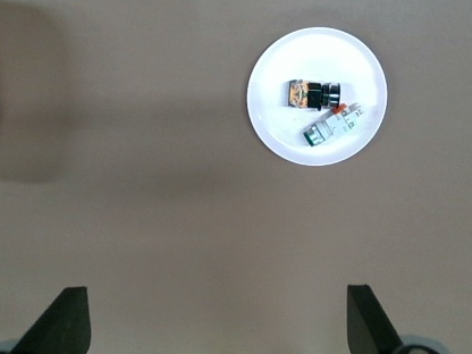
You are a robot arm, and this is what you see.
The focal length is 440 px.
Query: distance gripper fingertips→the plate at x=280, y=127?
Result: roughly 17.6 inches
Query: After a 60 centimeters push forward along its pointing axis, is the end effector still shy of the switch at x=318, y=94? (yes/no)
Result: No.
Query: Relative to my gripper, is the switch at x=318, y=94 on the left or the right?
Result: Going by the photo, right.
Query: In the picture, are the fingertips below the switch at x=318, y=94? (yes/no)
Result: Yes.
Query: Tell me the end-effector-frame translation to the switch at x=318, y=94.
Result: You'd move 4.3 inches right, 2.5 inches up and 16.6 inches forward.
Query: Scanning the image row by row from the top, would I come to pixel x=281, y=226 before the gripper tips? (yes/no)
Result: Yes.
